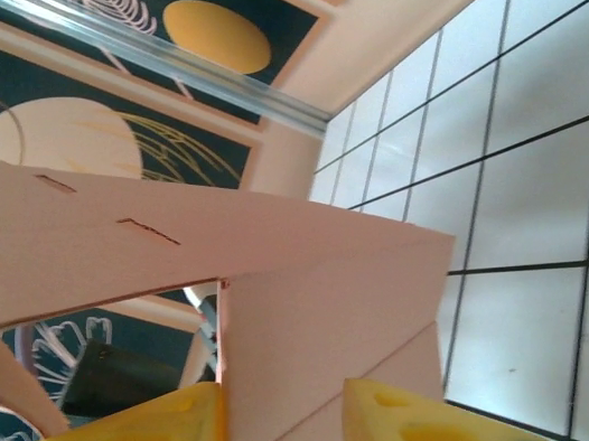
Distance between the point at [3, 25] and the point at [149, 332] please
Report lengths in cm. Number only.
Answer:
54.8
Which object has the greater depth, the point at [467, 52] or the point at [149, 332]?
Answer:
point at [149, 332]
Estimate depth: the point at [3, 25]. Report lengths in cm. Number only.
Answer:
69.7
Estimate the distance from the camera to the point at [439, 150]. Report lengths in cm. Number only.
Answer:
44.7
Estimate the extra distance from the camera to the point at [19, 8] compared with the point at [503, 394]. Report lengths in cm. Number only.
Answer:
41.5
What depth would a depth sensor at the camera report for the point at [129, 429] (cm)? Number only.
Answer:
6.9
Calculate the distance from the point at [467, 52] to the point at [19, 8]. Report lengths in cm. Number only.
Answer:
68.4
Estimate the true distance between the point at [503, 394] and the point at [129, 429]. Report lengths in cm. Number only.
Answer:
28.1
